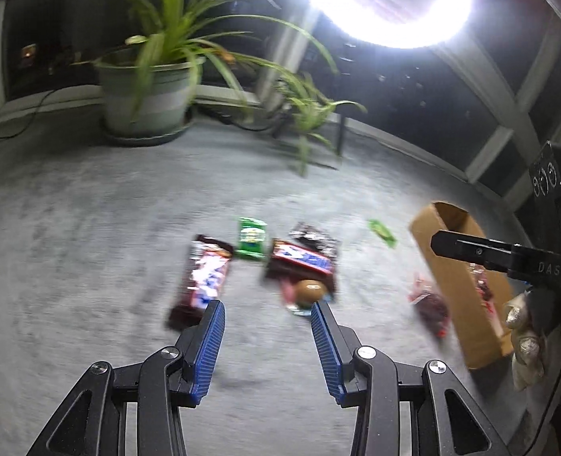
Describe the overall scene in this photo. A grey tabletop is scattered with several small wrapped packets and a small round brown object. A leafy potted plant stands at the back near dark windows, and an open brown box lies on its side at the right. Two blue-tipped gripper fingers reach in from the bottom, and a bright light shines at the top.
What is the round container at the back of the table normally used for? Holding a growing plant
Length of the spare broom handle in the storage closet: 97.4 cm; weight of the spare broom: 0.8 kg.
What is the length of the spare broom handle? 97.4 cm
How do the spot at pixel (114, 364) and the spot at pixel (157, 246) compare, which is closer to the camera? The spot at pixel (114, 364)
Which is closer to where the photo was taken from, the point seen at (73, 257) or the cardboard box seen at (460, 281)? The point seen at (73, 257)
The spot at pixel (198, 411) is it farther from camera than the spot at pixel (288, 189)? No
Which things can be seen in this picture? Potted plant, small wrapped packets, round brown object, open brown box, gripper fingers, bright light, robot arm
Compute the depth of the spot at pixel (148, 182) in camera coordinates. 24.6 centimeters
